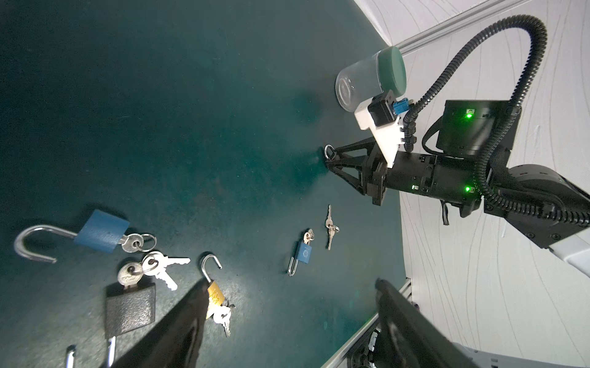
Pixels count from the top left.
(1) In top-left-origin pixel coordinates, would checking whether the y of the key near (222, 315) is below the y of the green lid near (390, 60) numerically return true?
Solution: no
(2) If the right side of the image is trimmed away right up to the gripper, is the brass padlock near (216, 295) removed?
Solution: no
(3) To bring the brass padlock near (216, 295) horizontally closer to the green lid near (390, 60), is moving it leftward in the image the wrong way?
Solution: yes
(4) If you ran a tape measure from the lens to each object, which of the brass padlock near (216, 295) or the green lid near (390, 60) would give the smaller reading?
Solution: the brass padlock
(5) If a sheet were pulled sideways across the picture so it covered the green lid near (390, 60) before the key near (222, 315), which side would it come from, right or left?
Solution: right
